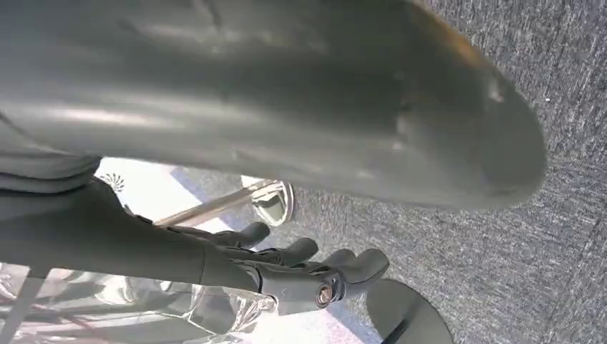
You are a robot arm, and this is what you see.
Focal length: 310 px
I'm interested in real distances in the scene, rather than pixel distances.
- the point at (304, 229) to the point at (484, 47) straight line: 0.885 metres.
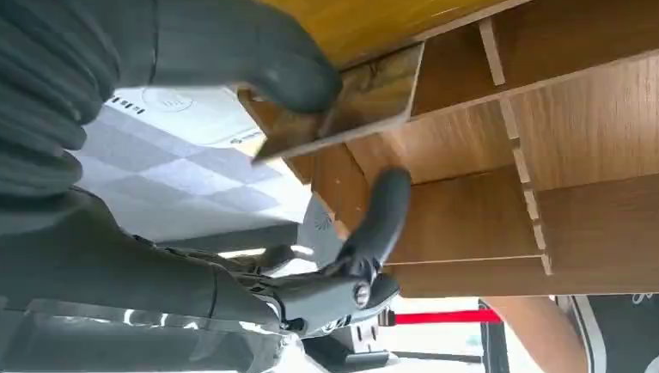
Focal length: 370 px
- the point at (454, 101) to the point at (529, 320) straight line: 0.680 metres.
